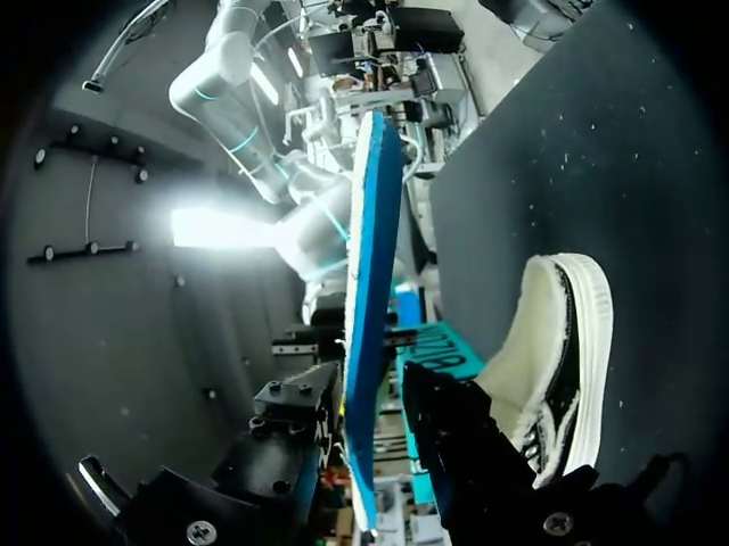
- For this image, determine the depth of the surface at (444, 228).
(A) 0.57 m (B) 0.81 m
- (A)
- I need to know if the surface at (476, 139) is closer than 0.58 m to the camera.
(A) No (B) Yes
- (B)
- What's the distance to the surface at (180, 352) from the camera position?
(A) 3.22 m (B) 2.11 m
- (B)
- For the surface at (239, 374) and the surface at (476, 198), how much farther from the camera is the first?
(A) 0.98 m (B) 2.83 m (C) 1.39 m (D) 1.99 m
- (B)
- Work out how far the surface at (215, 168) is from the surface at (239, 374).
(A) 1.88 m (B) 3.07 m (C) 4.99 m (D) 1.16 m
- (B)
